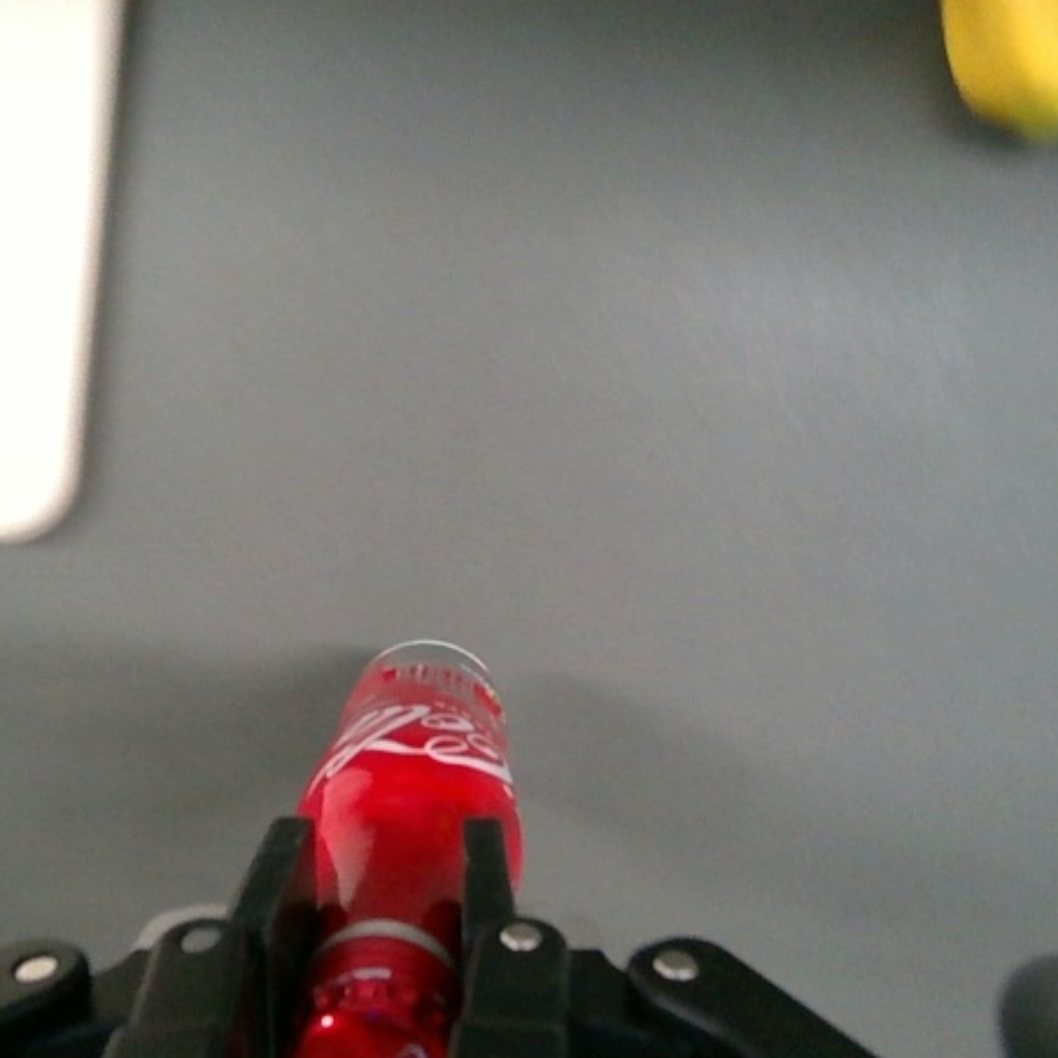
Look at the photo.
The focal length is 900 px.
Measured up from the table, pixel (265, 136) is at 0.0 cm.
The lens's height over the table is 38.2 cm.
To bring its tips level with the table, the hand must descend 23.3 cm.
